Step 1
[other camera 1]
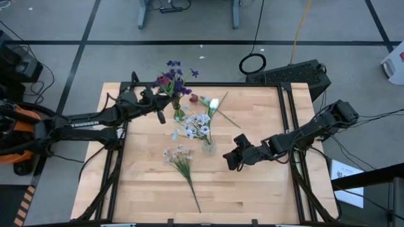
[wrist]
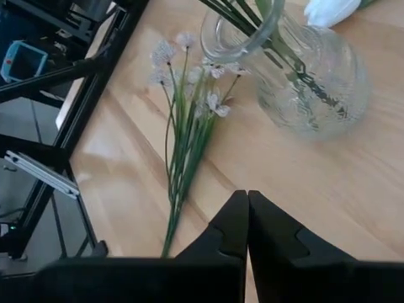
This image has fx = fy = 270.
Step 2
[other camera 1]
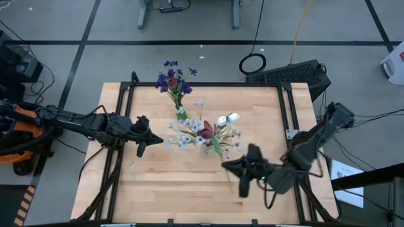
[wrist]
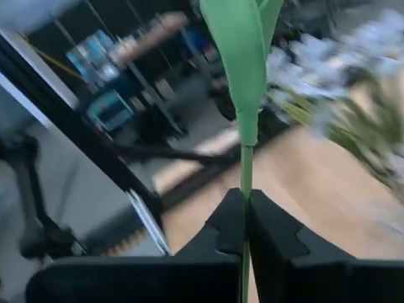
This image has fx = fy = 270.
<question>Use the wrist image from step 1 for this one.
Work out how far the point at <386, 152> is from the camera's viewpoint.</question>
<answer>18.5cm</answer>
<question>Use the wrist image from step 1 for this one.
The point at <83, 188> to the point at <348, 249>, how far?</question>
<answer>46.9cm</answer>
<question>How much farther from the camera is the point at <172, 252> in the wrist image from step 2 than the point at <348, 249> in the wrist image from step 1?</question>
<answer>40.3cm</answer>
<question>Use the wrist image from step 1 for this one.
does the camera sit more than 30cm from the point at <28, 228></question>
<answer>yes</answer>
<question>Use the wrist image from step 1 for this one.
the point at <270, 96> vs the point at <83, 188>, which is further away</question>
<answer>the point at <83, 188></answer>
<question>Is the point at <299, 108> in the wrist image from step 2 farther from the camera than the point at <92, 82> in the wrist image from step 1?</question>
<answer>no</answer>
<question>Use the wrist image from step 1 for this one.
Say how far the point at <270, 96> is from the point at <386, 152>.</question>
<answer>9.8cm</answer>
